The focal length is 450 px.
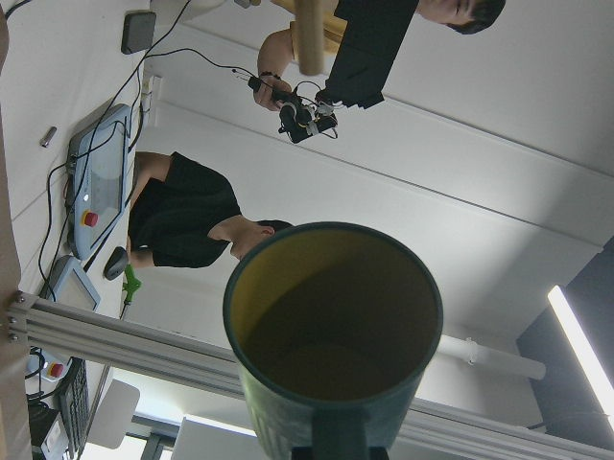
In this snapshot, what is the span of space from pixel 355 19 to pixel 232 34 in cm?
150.6

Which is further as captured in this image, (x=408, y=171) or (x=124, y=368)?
(x=408, y=171)

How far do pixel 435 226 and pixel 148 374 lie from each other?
2.430 metres

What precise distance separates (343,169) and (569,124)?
1.222 m

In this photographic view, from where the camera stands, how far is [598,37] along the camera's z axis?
6.961 feet

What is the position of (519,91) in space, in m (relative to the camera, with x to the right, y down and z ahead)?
(1.089, -0.727, 2.290)

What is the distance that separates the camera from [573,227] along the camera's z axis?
8.936 ft

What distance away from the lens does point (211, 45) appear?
2.260 m

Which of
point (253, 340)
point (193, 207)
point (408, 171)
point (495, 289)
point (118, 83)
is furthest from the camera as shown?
point (495, 289)

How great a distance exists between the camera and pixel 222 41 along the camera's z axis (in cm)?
224.7

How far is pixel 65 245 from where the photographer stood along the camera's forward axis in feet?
3.026

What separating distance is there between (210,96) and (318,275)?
7.805 ft

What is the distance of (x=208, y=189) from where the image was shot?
162.6cm

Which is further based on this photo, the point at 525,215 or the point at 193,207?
the point at 525,215

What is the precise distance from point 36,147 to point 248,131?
1864 mm

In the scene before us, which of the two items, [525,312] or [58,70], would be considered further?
[525,312]

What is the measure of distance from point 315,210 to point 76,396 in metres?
1.773

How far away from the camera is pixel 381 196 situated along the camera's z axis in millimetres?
2687

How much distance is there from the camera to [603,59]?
2175 mm

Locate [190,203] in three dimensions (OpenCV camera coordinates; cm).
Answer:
(-43.0, -10.7, 164.0)

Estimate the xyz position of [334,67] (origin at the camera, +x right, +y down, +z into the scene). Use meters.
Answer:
(0.059, -0.364, 0.982)

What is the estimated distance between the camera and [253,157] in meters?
2.598

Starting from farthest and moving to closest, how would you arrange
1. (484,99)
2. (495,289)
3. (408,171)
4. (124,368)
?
(495,289), (408,171), (484,99), (124,368)
